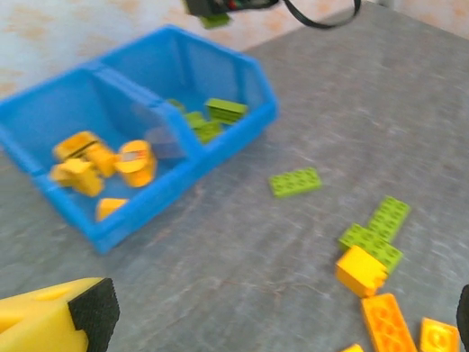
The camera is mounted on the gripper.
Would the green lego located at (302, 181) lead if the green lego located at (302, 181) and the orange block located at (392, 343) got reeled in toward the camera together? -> No.
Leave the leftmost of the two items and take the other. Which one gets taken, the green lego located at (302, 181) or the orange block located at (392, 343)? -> The orange block.
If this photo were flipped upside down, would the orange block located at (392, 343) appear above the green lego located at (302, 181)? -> Yes.
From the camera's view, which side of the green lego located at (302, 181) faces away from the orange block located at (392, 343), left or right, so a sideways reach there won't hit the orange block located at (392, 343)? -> Left.
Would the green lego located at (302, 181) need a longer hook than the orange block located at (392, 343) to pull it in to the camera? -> Yes.
